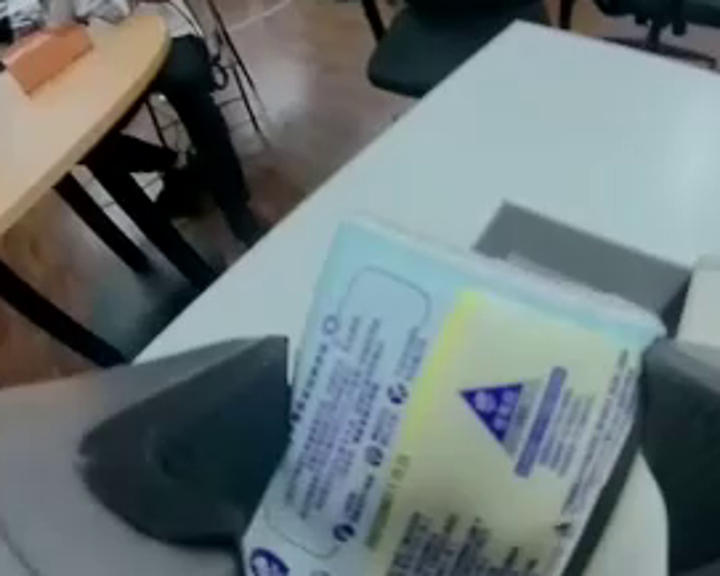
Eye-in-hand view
- between the point at (492, 157) and the point at (274, 35) which is further from camera
Reply in plain English.
- My answer is the point at (274, 35).
- What distance is the point at (567, 67) from the camera at? Reply in plain English.
- I'd estimate 36.6 centimetres.
- In terms of distance to the camera, which is greater: the point at (490, 213) or the point at (474, 330)? Reply in plain English.
- That's the point at (490, 213).
- How much is the distance from the point at (567, 67) to the point at (490, 213)? Reply in plain English.
- ~23.7 centimetres
